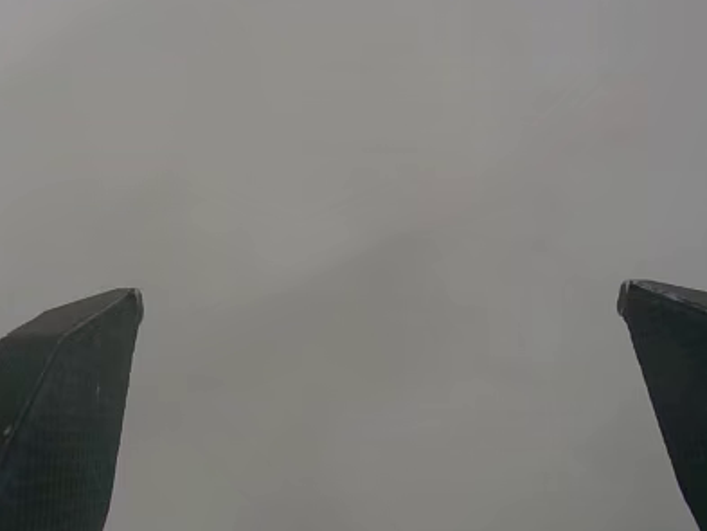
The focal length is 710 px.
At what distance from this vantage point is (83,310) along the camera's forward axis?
0.283 ft

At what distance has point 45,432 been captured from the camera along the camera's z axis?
0.217ft

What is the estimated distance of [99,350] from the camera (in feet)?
0.270

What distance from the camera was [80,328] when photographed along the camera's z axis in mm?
77

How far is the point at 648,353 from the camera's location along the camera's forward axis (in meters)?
0.099

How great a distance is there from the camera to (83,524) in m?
0.075

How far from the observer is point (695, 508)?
8.7 centimetres

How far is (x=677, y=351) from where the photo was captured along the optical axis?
91 mm
